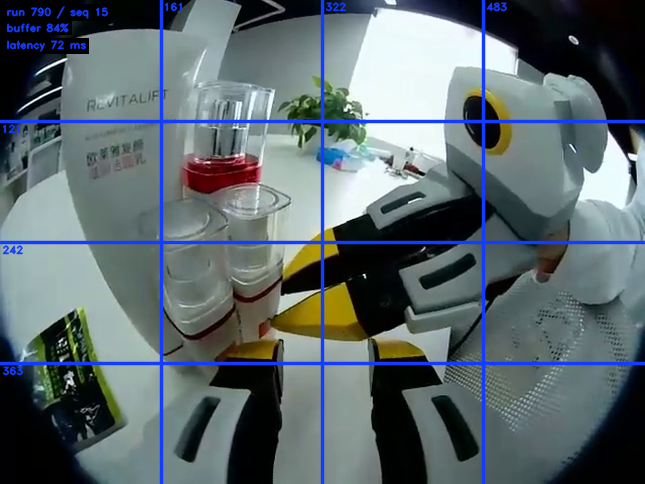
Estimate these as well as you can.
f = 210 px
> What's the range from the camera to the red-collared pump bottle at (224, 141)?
Approx. 3.1 inches.
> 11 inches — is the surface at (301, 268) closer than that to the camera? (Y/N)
Y.
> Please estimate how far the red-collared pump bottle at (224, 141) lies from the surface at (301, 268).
Approx. 2.9 inches.
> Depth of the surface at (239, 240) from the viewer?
Approx. 3.0 inches.
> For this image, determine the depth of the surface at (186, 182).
Approx. 2.9 inches.
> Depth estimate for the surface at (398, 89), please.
Approx. 71.6 inches.
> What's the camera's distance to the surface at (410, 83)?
Approx. 67.8 inches.
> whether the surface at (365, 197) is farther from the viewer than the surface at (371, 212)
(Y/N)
Y.
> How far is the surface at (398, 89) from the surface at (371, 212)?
Approx. 98.4 inches.
